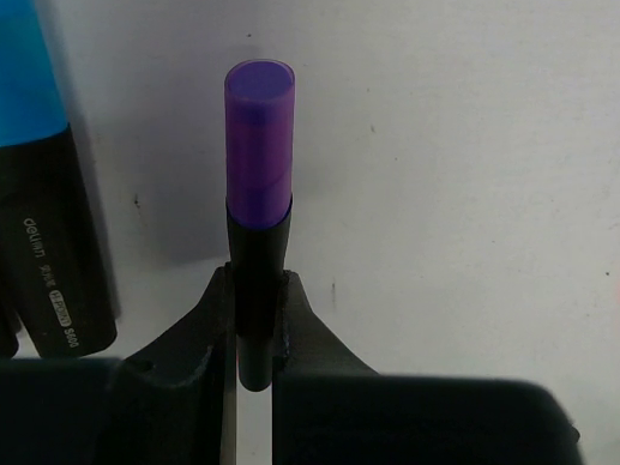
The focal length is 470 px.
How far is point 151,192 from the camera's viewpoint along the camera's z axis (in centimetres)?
13.8

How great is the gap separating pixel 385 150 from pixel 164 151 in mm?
76

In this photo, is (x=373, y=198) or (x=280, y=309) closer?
(x=280, y=309)

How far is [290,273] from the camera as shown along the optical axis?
0.14 m

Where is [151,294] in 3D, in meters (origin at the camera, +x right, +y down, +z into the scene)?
(-0.054, 0.021, 0.156)

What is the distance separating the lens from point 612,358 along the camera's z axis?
34.0 cm

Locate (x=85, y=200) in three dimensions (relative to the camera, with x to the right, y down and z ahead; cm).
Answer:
(-6.1, -0.9, 12.5)

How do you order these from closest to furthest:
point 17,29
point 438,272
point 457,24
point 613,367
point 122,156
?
point 17,29, point 122,156, point 457,24, point 438,272, point 613,367

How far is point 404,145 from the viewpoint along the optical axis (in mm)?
169

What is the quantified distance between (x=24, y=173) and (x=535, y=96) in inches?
6.95

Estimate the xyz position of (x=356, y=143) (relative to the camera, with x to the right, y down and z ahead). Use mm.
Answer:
(16, -30, 160)

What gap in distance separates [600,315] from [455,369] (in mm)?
110

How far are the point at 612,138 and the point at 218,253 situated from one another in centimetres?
18.3

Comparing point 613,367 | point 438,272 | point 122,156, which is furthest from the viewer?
point 613,367

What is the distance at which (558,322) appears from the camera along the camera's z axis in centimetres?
28.3

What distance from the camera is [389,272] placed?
200mm

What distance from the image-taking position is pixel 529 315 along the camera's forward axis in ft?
0.87

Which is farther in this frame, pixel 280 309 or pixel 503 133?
pixel 503 133

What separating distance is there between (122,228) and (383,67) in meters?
0.10

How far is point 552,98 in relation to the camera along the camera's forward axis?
0.19 m

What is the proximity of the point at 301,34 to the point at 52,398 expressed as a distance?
123 millimetres

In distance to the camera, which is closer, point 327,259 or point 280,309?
point 280,309

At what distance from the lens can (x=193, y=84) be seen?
0.418ft
